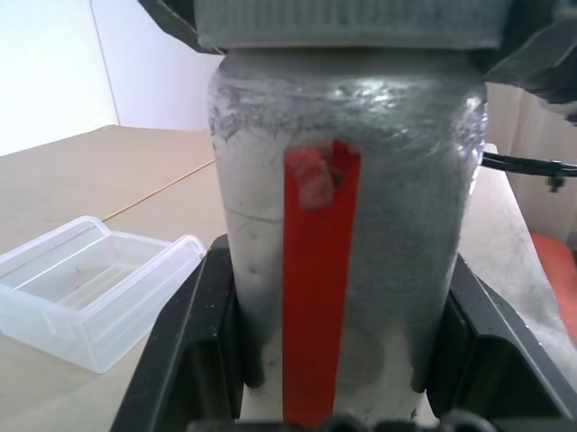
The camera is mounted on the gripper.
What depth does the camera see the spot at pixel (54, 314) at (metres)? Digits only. 0.184
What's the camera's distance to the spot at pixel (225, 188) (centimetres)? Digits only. 6.0
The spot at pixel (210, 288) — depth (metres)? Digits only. 0.067
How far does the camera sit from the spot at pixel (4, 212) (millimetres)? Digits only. 413
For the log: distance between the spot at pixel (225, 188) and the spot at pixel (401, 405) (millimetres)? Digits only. 55
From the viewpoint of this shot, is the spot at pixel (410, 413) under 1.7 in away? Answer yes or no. no
